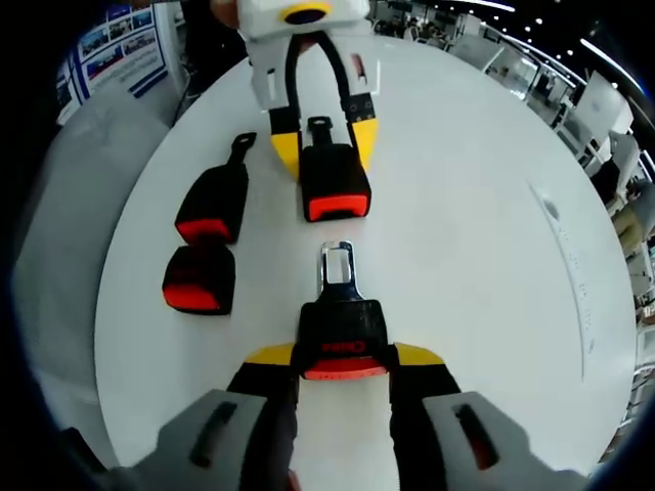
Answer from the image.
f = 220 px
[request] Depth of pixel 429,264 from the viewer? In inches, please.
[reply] Close to 6.2 in.
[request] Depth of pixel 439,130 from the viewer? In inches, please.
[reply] Close to 9.8 in.
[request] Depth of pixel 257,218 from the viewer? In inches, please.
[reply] Close to 6.8 in.
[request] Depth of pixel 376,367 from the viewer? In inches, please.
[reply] Close to 4.0 in.
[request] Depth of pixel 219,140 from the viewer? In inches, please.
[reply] Close to 9.0 in.
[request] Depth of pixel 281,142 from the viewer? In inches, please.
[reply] Close to 6.1 in.
